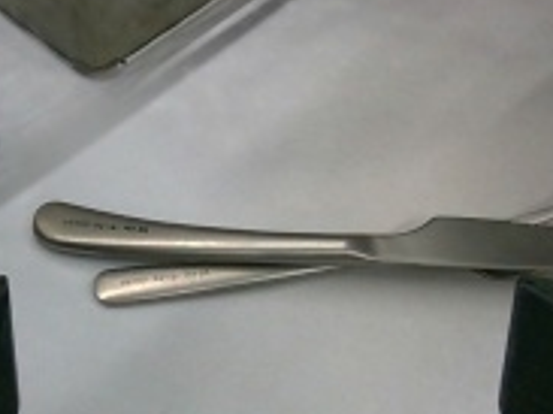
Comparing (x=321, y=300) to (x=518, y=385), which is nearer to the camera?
(x=518, y=385)

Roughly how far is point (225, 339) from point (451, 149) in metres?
0.128

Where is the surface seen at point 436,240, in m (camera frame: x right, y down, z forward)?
(0.054, 0.012, 0.229)

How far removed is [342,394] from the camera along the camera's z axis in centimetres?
20.6

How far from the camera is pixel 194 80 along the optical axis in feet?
0.893

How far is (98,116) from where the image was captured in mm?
252

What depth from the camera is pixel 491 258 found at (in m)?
0.227

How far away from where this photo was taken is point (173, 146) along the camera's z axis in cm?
25.0

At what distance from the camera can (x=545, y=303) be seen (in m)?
0.091

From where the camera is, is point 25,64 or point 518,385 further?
point 25,64

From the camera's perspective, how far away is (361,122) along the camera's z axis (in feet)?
0.904

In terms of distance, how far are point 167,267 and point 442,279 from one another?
98mm

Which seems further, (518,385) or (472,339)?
(472,339)

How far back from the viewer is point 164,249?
0.217 meters

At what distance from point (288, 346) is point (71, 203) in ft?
0.291

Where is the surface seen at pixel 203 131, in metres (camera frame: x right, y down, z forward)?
(-0.029, -0.029, 0.257)

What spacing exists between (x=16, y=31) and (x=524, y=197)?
0.706ft

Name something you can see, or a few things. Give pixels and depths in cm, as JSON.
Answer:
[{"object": "steel knife", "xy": [412, 246], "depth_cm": 22.7}, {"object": "fork", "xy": [203, 279], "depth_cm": 21.6}]
